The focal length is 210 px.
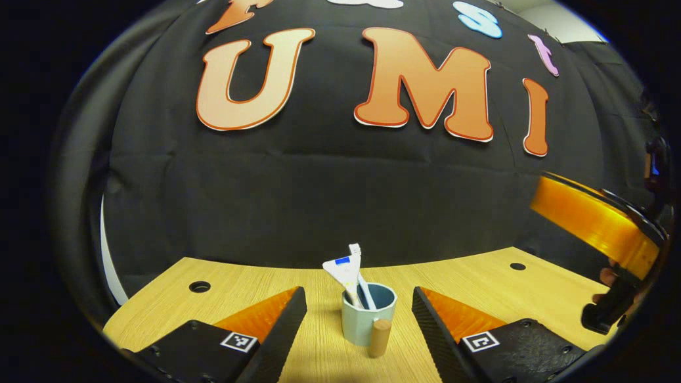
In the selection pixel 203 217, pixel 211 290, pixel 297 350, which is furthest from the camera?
pixel 203 217

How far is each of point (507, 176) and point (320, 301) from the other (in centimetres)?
62.5

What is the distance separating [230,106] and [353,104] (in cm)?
28.8

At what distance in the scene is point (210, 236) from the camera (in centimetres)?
47.9

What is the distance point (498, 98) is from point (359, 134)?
43.7 cm

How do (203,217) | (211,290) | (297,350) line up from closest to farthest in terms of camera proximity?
(297,350)
(211,290)
(203,217)

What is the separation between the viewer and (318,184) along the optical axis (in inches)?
18.22

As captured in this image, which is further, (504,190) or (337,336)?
(504,190)

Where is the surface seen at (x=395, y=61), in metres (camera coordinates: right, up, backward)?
(0.123, 0.353, -0.397)

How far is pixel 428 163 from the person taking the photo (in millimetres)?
463

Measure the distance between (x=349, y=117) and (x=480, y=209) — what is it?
1.490 feet

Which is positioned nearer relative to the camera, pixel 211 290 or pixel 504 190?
pixel 211 290

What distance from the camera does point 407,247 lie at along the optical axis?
20.29 inches

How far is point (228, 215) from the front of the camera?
0.468 m

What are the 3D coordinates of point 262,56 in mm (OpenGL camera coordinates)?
(-199, 377, -388)

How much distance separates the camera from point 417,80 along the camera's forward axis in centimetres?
40.8

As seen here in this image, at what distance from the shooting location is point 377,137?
0.444 metres

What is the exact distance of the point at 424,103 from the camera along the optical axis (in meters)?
0.422

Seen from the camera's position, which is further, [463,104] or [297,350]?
[463,104]

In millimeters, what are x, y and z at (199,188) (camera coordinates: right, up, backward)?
(-358, 13, -449)

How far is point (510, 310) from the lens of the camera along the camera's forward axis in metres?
0.260

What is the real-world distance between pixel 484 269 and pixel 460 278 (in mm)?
104

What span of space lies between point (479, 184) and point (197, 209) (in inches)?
30.00
